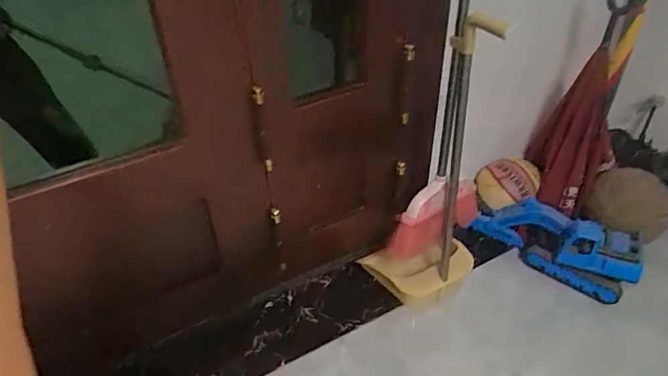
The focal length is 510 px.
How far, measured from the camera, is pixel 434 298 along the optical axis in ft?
4.559

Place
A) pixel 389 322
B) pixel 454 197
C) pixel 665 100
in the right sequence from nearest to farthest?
pixel 454 197, pixel 389 322, pixel 665 100

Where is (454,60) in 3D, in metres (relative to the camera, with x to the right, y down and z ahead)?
(0.239, -0.252, 1.005)

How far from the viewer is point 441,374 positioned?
1311mm

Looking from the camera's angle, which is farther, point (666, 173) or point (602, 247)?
point (666, 173)

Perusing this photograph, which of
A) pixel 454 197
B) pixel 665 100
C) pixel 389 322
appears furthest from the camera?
pixel 665 100

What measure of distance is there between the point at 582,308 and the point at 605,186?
35.9cm

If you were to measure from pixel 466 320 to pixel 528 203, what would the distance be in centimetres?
38.0

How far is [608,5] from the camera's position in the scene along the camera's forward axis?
1.253 meters

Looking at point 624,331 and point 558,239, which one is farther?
point 558,239

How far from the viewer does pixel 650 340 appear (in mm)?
1231

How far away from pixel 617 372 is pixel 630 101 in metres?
0.842

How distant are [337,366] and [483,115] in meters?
0.855

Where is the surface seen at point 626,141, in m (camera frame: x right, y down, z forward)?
(0.955, -0.152, 1.661)

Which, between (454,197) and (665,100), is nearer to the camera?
(454,197)

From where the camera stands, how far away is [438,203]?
1.234m

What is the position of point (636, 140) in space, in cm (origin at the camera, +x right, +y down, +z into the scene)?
(97.2, -15.2, 163.6)

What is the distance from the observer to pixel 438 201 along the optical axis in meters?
1.230

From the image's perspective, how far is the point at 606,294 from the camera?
4.571 ft

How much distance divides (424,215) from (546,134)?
576 mm

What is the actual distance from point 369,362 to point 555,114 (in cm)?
90.2

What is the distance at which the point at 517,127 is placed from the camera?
1573 millimetres

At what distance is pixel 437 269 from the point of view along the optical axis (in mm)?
1384
